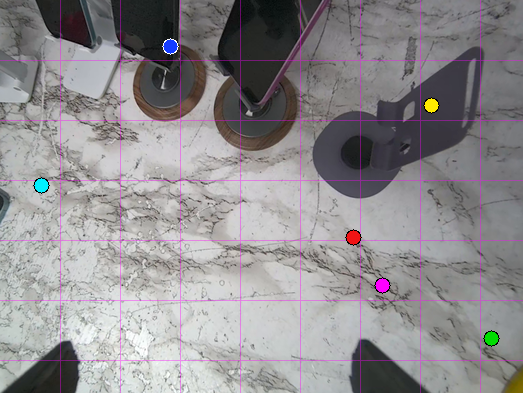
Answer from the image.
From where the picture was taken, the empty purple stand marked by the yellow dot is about 22.3 cm away.
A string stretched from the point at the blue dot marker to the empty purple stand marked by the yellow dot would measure 21.5 cm.
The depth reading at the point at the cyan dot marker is 32.1 cm.
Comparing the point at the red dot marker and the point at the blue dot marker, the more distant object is the point at the red dot marker.
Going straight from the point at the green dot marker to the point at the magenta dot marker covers 9.3 cm.
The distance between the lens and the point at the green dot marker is 28.5 cm.
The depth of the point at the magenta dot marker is 29.4 cm.
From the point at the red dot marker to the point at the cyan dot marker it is 37.9 cm.
